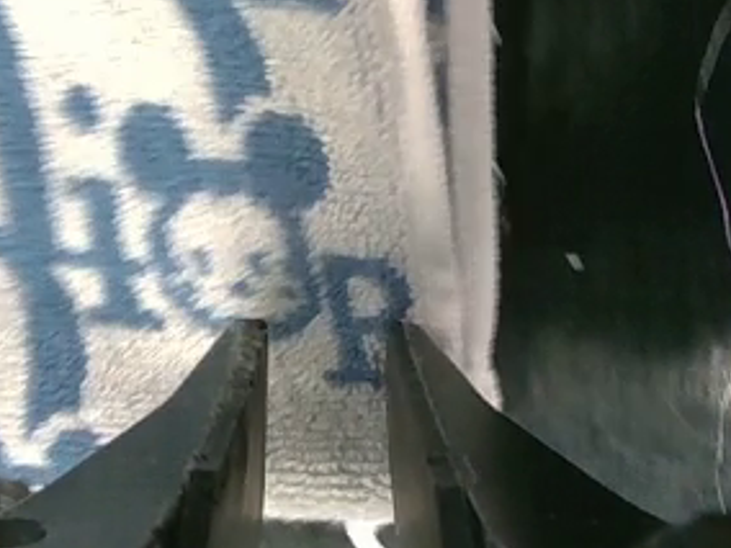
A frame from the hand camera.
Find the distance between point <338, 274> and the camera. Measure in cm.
13.9 cm
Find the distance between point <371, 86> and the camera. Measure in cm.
12.4 cm
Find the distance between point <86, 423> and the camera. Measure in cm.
16.6 cm
